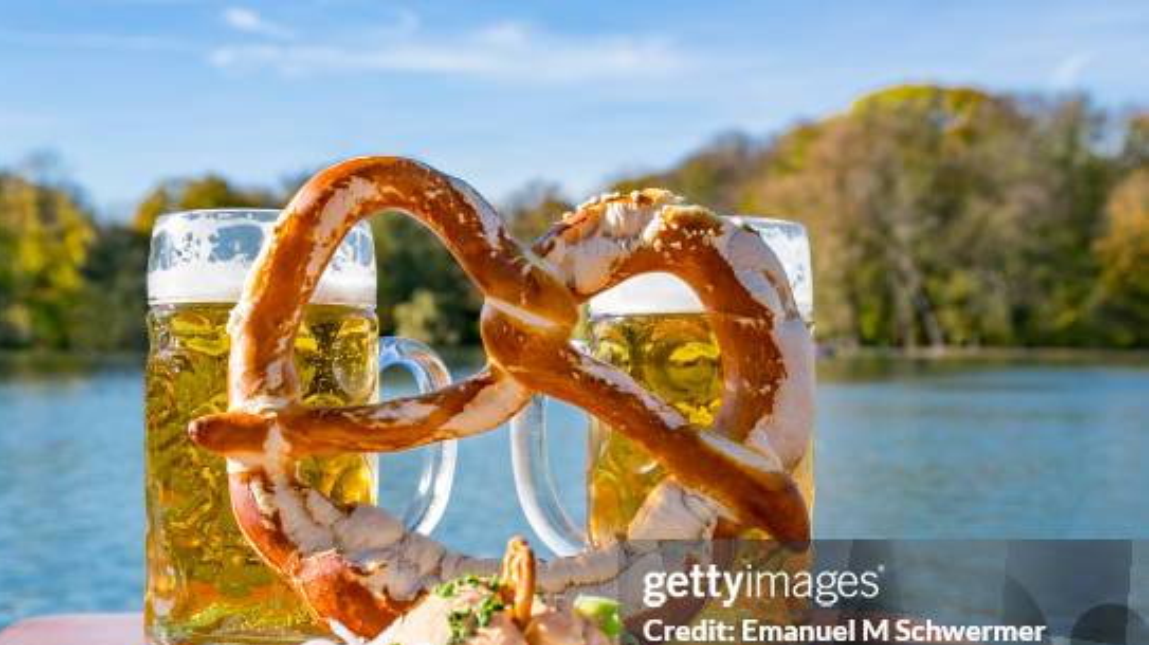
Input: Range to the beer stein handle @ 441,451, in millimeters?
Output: 1112 millimeters
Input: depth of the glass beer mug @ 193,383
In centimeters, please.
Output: 111.7 centimeters
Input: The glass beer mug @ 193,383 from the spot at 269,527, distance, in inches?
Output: 4.8 inches
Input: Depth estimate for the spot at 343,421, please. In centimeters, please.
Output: 102.1 centimeters
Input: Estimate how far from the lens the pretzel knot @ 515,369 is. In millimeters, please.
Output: 1029 millimeters
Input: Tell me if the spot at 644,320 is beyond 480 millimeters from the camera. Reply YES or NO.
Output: YES
